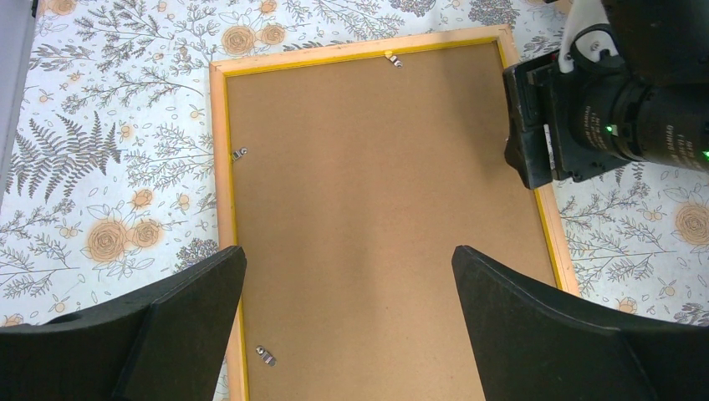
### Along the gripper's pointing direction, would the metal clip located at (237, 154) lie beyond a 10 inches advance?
No

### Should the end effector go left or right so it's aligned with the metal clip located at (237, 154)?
Left

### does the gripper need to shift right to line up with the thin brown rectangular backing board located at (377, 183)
Yes

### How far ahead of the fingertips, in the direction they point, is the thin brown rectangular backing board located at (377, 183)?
0.179 metres

